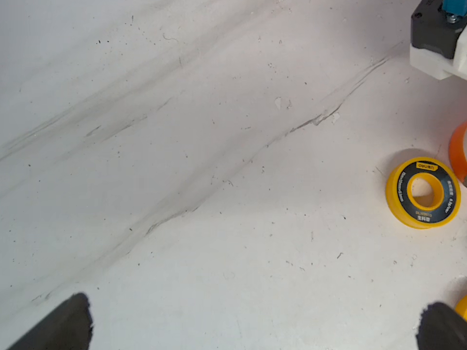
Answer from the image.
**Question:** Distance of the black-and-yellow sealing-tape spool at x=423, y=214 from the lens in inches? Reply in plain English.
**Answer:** Its depth is about 10.3 in.

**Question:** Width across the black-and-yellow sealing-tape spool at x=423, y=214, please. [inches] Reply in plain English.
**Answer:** Around 2.3 in across.

